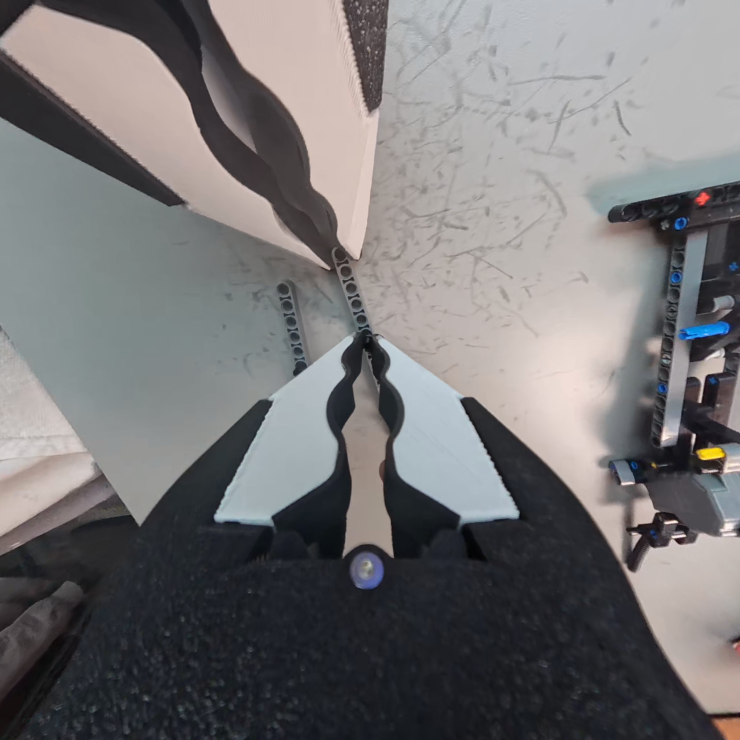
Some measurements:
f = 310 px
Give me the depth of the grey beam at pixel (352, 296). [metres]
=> It's 0.151m away.
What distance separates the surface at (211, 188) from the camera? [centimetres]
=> I'd estimate 9.1cm.
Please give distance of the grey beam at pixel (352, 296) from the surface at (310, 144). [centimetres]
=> Looks like 7.2cm.
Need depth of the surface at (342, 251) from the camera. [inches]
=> 5.7in from the camera.
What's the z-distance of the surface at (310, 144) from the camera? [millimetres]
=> Estimated at 84mm.
